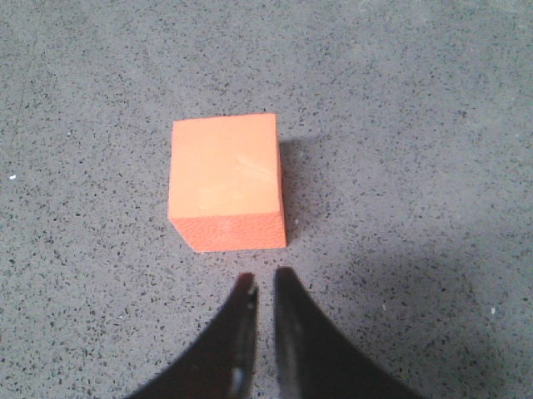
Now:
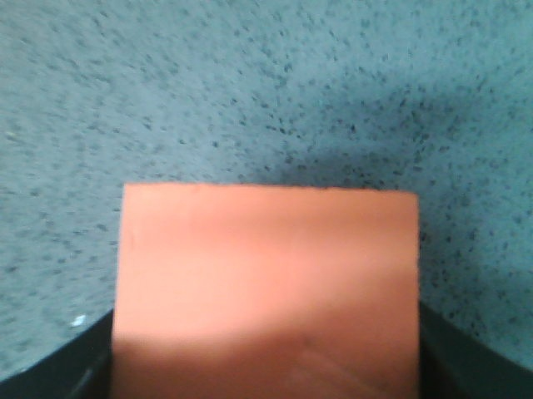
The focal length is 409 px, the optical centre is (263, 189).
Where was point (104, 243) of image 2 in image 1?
[122, 183]
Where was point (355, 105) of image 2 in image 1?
[265, 98]
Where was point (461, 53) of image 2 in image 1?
[322, 67]
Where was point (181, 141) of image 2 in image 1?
[166, 127]
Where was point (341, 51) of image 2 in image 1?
[255, 74]
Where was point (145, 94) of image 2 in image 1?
[145, 106]
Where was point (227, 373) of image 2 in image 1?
moved
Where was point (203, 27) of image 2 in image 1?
[177, 71]
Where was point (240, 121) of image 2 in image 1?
[200, 113]
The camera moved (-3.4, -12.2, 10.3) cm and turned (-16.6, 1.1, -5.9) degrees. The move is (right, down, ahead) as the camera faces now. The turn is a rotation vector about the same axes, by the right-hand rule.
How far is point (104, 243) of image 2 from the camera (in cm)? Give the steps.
Match in image 1: (122, 183)
Lens distortion: small
Corrected for the turn = (122, 183) rotated by (16.6, -1.1, 5.9) degrees = (113, 44)
Shift in y = 44 - 243 = -199 px
Pixels from centre = 44 - 189 = -145 px
Depth = (focal length · move down - pixels from centre · move ahead) / shift = (409 · (-12.2) - (-145) · 10.3) / (-199) = (-4989.8 - (-1493.5)) / (-199) = -3496.3 / (-199) = 17.6 cm
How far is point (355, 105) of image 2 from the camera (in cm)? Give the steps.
Match in image 1: (265, 98)
Lens distortion: small
Corrected for the turn = (265, 98) rotated by (16.6, -1.1, 5.9) degrees = (274, -38)
Shift in y = -38 - 105 = -143 px
Pixels from centre = -38 - 189 = -227 px
Depth = (focal length · move down - pixels from centre · move ahead) / shift = (409 · (-12.2) - (-227) · 10.3) / (-143) = (-4989.8 - (-2338.1)) / (-143) = -2651.7 / (-143) = 18.5 cm
